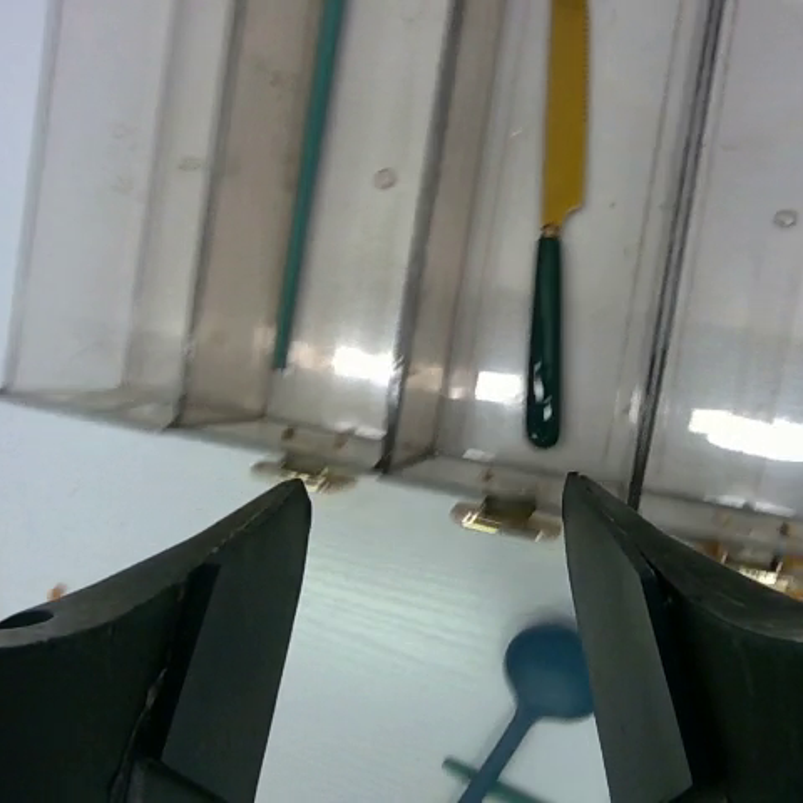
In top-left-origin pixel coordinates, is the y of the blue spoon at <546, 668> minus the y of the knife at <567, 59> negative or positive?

positive

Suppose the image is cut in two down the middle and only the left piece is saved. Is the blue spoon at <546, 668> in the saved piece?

no

